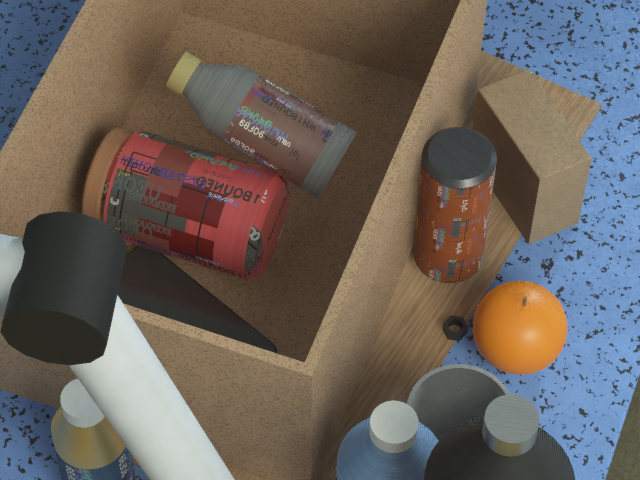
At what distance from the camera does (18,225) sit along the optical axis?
4.602 feet

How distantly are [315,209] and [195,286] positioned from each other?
4.62 inches

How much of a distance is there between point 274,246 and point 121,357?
1.513 feet

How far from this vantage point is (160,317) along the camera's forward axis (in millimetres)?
1276

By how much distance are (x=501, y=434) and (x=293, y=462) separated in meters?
0.316

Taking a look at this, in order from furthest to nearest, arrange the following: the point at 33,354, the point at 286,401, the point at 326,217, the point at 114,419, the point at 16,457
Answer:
1. the point at 326,217
2. the point at 16,457
3. the point at 286,401
4. the point at 114,419
5. the point at 33,354

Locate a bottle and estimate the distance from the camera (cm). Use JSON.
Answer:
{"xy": [263, 121], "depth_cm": 142.1}

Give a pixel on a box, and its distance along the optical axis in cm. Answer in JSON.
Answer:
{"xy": [532, 156], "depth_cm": 144.9}

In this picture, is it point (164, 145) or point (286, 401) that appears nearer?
point (286, 401)

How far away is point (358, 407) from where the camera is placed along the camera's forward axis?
143.3cm

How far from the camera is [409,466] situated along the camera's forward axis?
1.239 m

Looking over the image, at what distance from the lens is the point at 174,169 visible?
4.730 feet

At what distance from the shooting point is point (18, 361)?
1.390 m

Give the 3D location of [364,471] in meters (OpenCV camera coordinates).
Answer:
(0.028, 0.146, 1.245)

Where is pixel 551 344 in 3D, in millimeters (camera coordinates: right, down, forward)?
(165, 75, 1410)

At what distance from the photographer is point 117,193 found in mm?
1444

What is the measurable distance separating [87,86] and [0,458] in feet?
0.914

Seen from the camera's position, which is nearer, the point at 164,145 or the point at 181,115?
the point at 164,145

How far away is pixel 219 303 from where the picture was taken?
146.8 cm
